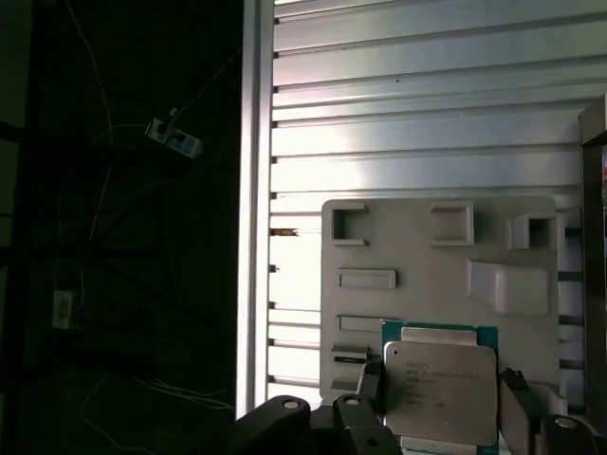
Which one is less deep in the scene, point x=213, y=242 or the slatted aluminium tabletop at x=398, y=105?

The slatted aluminium tabletop at x=398, y=105

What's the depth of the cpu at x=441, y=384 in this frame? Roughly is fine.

16 centimeters

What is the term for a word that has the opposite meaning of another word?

An antonym

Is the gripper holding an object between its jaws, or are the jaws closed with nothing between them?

The jaws are apart, with a computer processor between them.

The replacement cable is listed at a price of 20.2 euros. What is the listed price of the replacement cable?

20.2 euros

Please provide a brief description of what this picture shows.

A robotic gripper is positioned around a computer processor above a grey moulded plastic piece, which rests on a slatted metal surface beside a dark area with loose cables.

